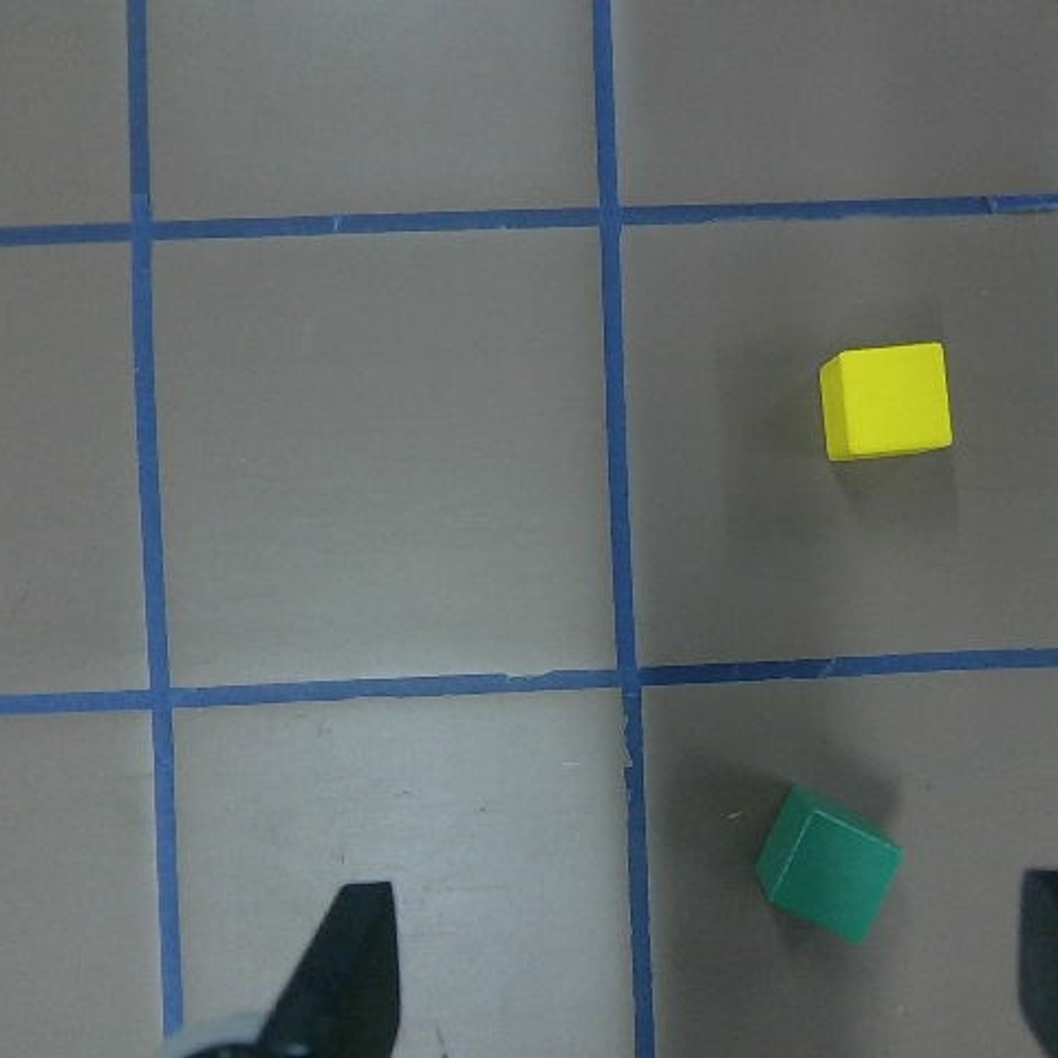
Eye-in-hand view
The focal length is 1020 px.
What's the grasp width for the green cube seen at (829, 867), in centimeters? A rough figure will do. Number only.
6

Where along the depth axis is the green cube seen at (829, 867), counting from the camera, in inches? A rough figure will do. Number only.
19

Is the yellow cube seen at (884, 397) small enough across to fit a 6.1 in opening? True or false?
True.

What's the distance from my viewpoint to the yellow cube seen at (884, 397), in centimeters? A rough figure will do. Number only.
48

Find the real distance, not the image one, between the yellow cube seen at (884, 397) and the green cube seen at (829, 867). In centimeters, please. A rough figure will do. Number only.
22

